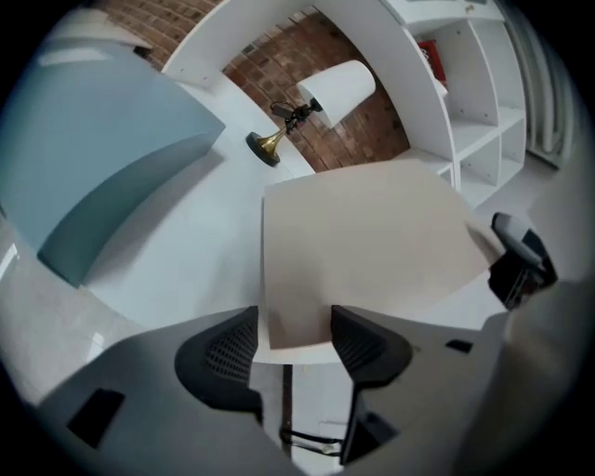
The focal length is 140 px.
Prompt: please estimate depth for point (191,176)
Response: 16.1 centimeters.

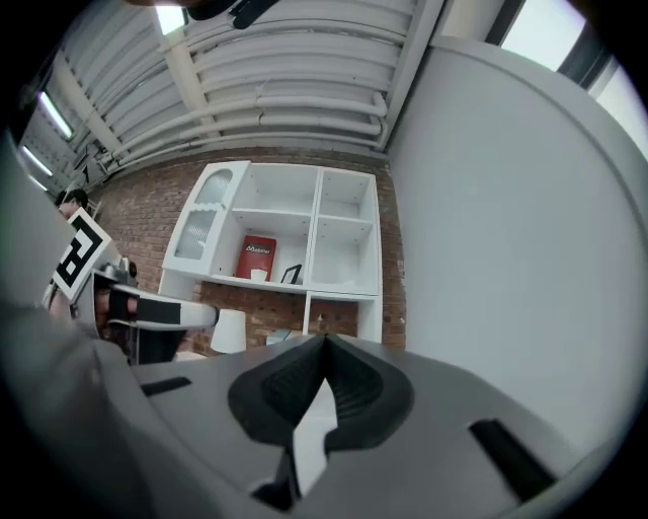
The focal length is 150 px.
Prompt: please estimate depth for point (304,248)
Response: 86.9 centimeters.

